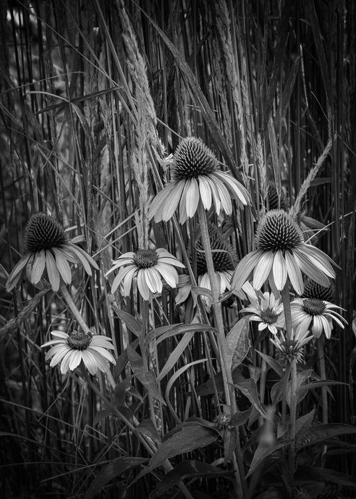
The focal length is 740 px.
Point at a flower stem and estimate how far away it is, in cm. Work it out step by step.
Location: (293, 412)
Edge pixels: (291, 473), (293, 358)
Span in the image = √((293 − 291)² + (473 − 358)²) = 115 px
Physical span ≈ 8.2 cm
Distance = focal length × physical span ÷ span in the image = 740 × 8.2 ÷ 115 = 52.8 cm
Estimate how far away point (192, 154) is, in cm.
54.3
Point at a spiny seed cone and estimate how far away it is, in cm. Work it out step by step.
Location: (217, 252)
Edge pixels: (215, 271), (218, 227)
Span in the image = √((218 − 215)² + (271 − 227)²) = 44 px
Physical span ≈ 3.8 cm
Distance = focal length × physical span ÷ span in the image = 740 × 3.8 ÷ 44 = 63.9 cm
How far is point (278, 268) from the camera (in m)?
0.517
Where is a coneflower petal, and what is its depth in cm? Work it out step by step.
Location: (294, 273)
Edge pixels: (287, 251), (301, 293)
Span in the image = √((301 − 287)² + (293 − 251)²) = 44 px
Physical span ≈ 3.1 cm
Distance = focal length × physical span ÷ span in the image = 740 × 3.1 ÷ 44 = 52.1 cm
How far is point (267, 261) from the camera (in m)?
0.528
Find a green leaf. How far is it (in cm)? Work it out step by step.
Location: (184, 442)
Edge pixels: (149, 461), (213, 430)
Span in the image = √((213 − 149)² + (461 − 430)²) = 71 px
Physical span ≈ 5.1 cm
Distance = focal length × physical span ÷ span in the image = 740 × 5.1 ÷ 71 = 53.2 cm
